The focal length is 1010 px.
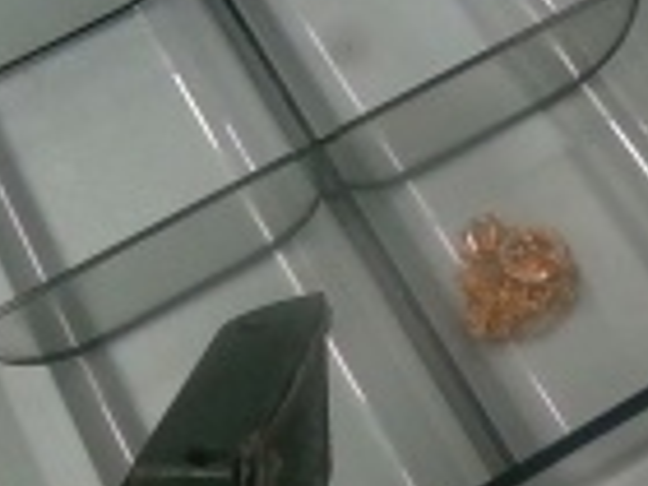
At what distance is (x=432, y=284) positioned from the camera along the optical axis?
0.555 ft

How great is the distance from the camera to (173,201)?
7.18 inches

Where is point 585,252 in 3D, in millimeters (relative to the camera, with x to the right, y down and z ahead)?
(45, 2, 168)

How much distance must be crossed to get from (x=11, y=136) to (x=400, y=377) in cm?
8.4

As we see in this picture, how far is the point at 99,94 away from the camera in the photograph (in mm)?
192

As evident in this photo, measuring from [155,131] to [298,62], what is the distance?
29 mm

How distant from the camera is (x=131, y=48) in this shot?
195mm

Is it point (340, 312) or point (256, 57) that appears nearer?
point (340, 312)

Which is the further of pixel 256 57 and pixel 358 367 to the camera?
pixel 256 57

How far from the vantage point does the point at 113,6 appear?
0.199m

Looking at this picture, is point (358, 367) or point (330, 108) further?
point (330, 108)

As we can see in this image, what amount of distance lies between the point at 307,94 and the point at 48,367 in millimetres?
66

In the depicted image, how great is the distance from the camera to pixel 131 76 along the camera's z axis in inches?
7.60

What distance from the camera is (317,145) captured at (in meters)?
0.169

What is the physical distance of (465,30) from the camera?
189 millimetres

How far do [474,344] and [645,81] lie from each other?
0.059 m

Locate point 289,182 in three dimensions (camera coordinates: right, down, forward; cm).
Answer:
(-0.5, -1.0, 18.0)

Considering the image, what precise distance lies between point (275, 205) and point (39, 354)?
46 mm

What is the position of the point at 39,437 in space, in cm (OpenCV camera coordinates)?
(-4.6, 3.2, 16.7)

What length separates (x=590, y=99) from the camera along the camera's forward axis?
17.9 centimetres

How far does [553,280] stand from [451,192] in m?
0.024
